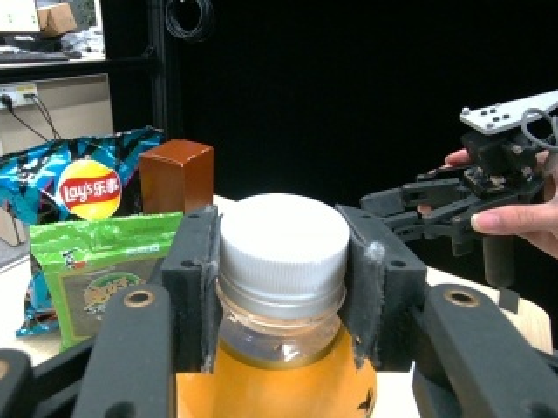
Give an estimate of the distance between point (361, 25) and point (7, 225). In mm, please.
1537 mm
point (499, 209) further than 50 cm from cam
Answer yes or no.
no
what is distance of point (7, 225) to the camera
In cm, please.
148.0 cm
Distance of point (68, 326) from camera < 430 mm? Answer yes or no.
yes
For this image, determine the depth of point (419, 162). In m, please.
1.128 m
